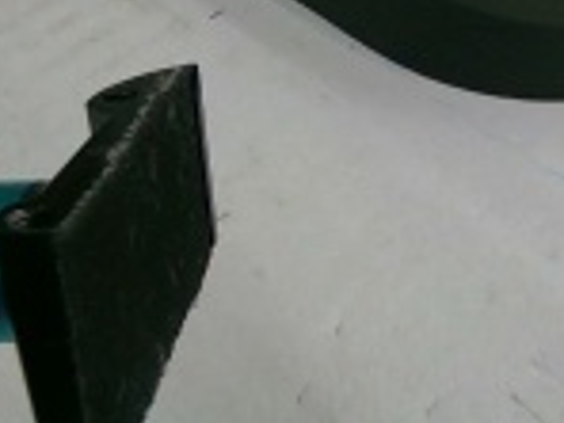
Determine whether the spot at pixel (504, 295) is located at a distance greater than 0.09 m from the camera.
Yes.
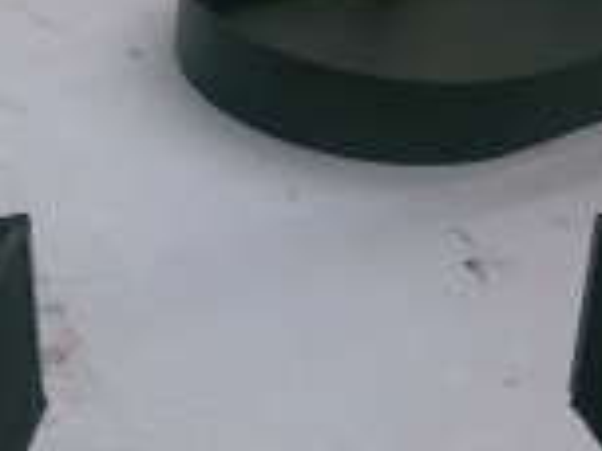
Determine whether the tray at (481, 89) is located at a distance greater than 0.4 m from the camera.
No.
